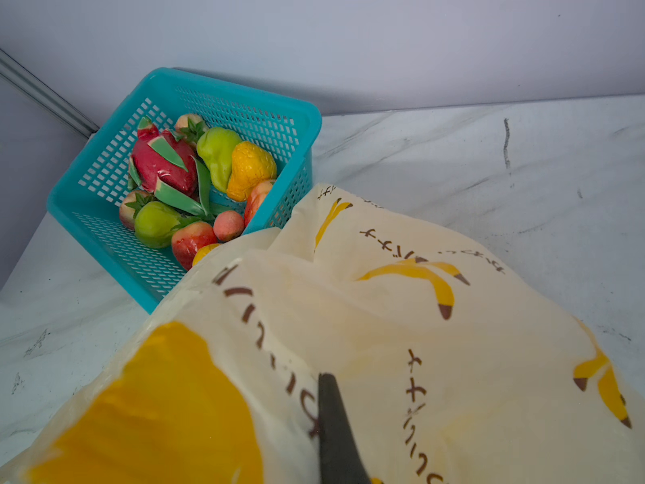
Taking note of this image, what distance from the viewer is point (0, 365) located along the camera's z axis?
428 mm

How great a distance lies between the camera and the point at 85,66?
475 mm

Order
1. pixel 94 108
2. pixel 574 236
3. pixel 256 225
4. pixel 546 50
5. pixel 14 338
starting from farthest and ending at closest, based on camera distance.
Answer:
pixel 94 108 > pixel 14 338 > pixel 546 50 > pixel 574 236 > pixel 256 225

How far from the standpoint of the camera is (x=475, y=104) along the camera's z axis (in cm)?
38.1

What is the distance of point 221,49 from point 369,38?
0.712 ft

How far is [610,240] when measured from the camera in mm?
272

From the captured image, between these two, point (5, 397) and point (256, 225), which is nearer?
point (256, 225)

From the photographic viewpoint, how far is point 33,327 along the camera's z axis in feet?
1.439

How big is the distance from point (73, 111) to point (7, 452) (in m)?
0.612

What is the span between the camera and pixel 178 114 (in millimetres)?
464

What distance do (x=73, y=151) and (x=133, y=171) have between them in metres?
0.417

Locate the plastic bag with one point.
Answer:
(414, 335)

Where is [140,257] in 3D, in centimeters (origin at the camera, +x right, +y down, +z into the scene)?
(-23.7, 1.9, 34.7)

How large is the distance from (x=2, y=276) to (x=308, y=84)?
2.276ft

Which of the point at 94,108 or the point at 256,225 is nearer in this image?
the point at 256,225

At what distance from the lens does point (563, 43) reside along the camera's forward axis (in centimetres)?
29.9

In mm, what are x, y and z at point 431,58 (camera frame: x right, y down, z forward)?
(136, -216, 340)

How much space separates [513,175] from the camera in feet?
1.044
